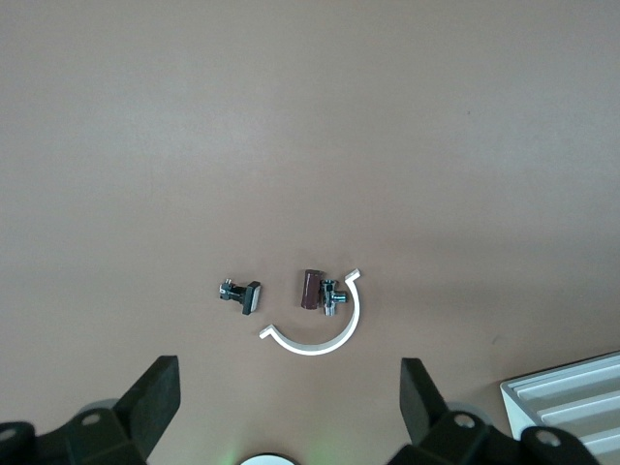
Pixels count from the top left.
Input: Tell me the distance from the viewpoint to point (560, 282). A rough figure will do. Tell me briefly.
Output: Roughly 63 centimeters from the viewpoint.
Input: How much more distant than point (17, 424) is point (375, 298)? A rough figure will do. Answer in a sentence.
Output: That's about 53 centimeters.
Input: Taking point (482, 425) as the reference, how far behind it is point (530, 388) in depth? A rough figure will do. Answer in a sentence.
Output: It's 53 centimeters deeper.
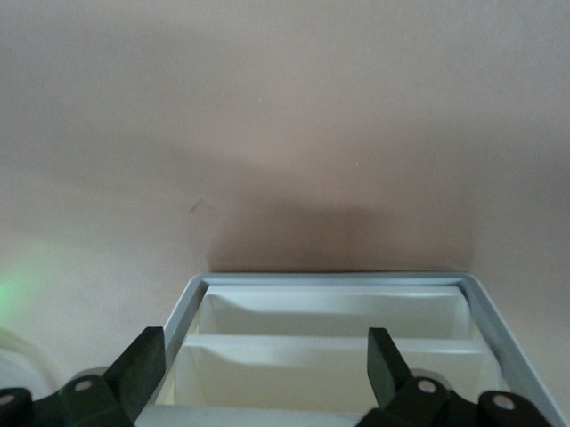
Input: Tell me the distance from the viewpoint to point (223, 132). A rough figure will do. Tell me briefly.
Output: Roughly 30 centimeters from the viewpoint.
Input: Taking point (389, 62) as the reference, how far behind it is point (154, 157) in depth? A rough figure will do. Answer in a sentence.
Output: It's 6 centimeters deeper.
